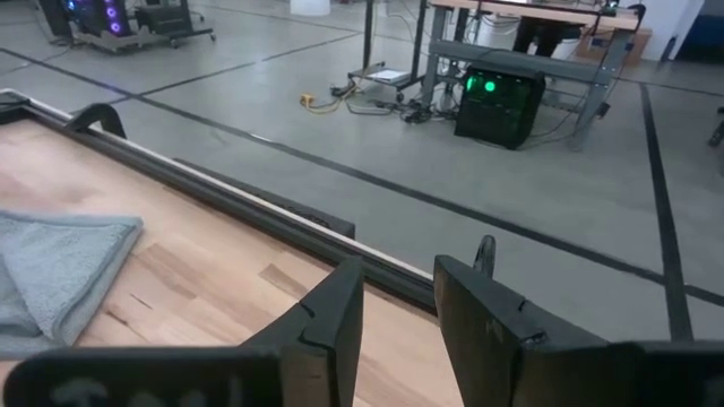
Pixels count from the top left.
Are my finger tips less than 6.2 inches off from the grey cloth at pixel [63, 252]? No
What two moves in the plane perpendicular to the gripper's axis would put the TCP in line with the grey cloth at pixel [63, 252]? Left 11.1 inches, down 4.0 inches
